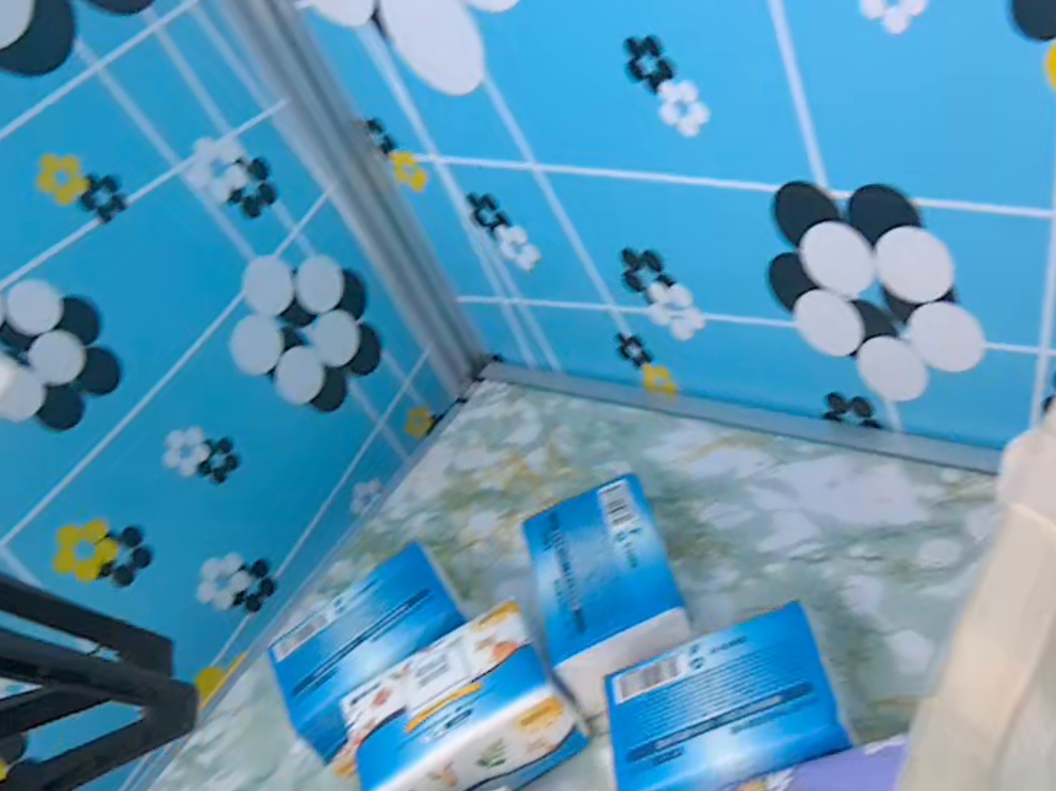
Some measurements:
* **the blue tissue pack at (724, 711) width across (cm):** 8.7
* **the blue tissue pack at (724, 711) max extent (cm):** 12.9
